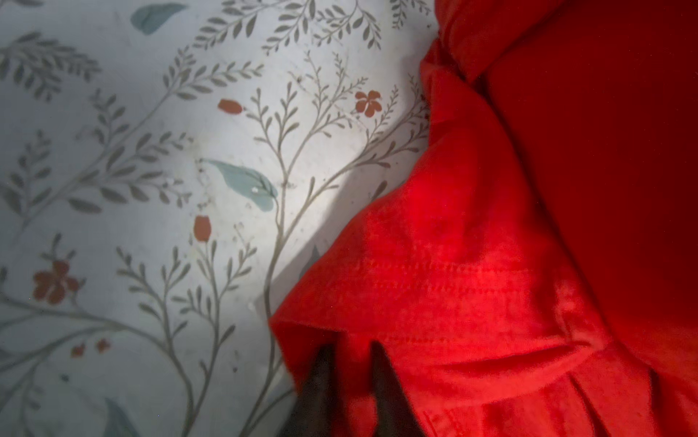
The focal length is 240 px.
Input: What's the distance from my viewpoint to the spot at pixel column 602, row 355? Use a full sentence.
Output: Looking through the camera, the spot at pixel column 602, row 355 is about 11.0 centimeters away.
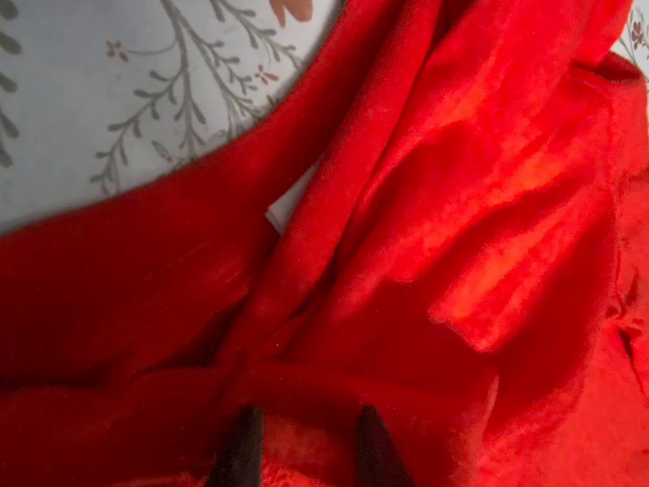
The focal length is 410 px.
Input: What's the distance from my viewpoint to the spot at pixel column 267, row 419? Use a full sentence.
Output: Looking through the camera, the spot at pixel column 267, row 419 is about 10.3 centimeters away.
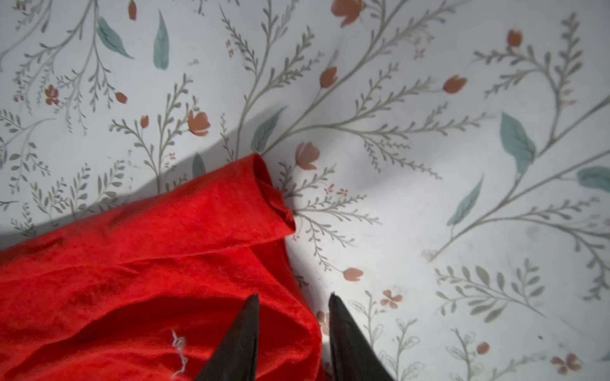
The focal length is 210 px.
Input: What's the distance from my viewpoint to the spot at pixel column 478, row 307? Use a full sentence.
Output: Looking through the camera, the spot at pixel column 478, row 307 is about 12.0 centimeters away.
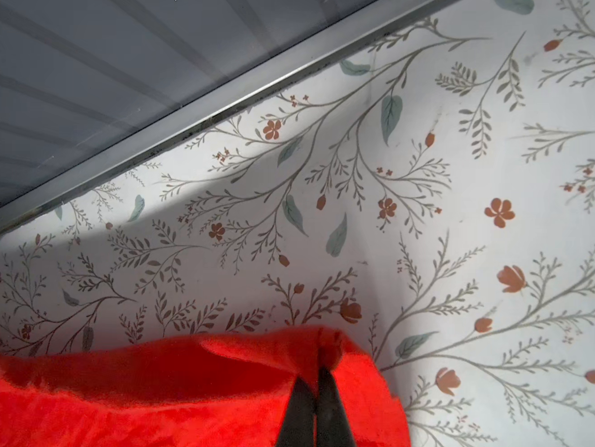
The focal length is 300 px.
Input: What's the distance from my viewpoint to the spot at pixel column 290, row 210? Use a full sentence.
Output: Looking through the camera, the spot at pixel column 290, row 210 is about 23.9 centimeters away.
